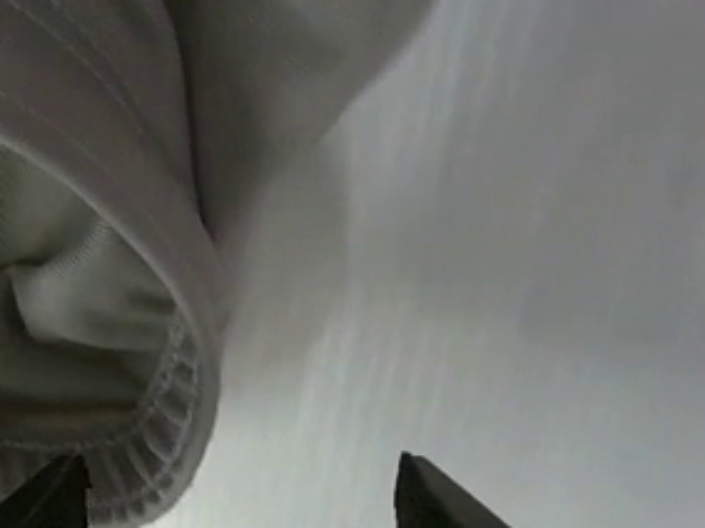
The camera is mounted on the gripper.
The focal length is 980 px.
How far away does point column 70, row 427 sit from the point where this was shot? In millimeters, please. Roughly 184 millimeters from the viewpoint.
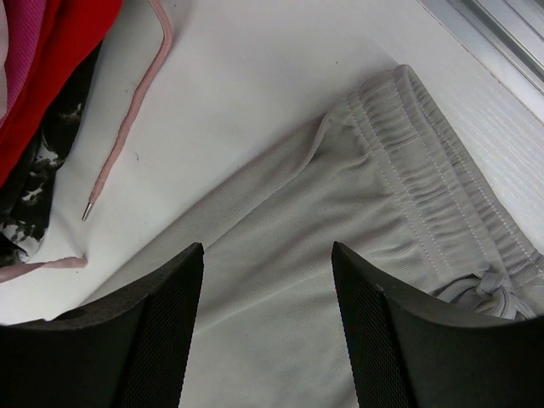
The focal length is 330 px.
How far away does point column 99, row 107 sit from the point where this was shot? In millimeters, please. Roughly 224 millimeters from the viewpoint.
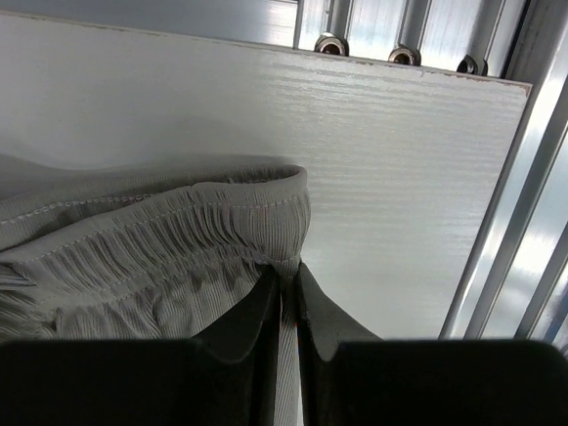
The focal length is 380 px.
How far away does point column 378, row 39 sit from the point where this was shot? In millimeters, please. Roughly 144 millimeters from the viewpoint.
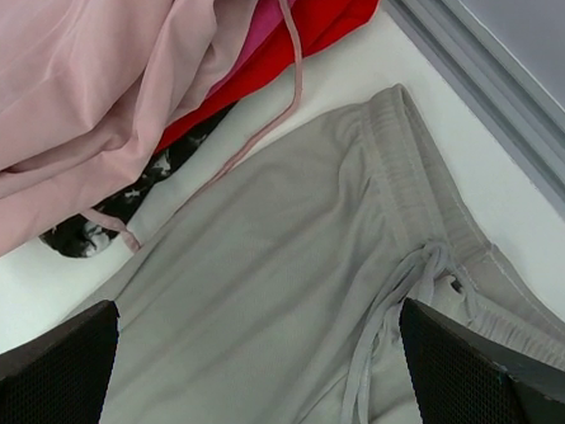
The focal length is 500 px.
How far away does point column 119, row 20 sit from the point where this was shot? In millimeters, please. Roughly 263 millimeters from the viewpoint.
